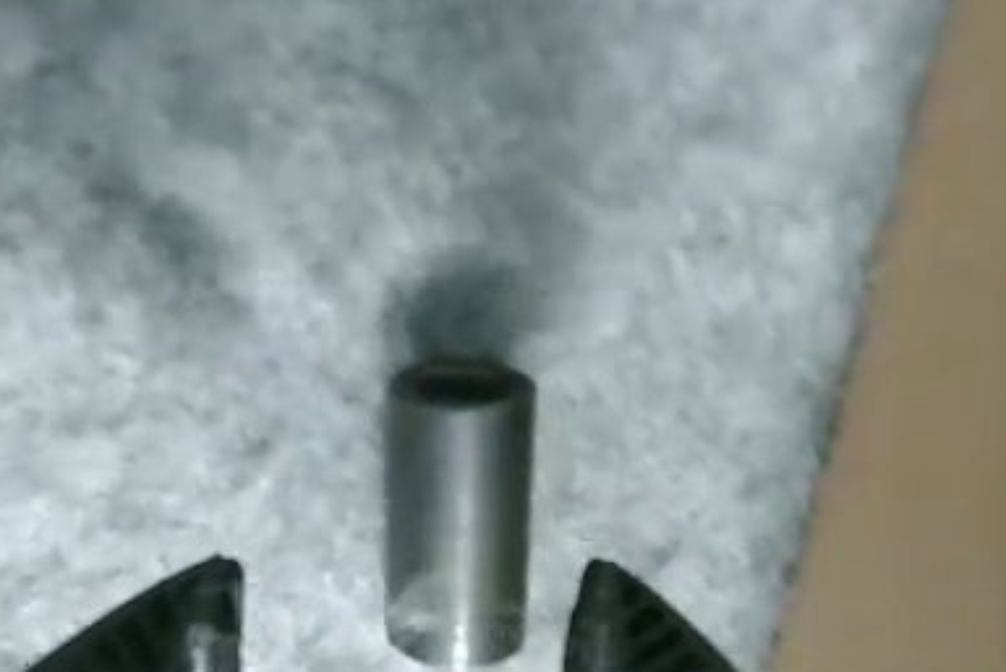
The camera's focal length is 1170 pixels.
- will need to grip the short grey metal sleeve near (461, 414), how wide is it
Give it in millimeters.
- 17 millimetres
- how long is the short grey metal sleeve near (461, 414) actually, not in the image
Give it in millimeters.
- 38 millimetres
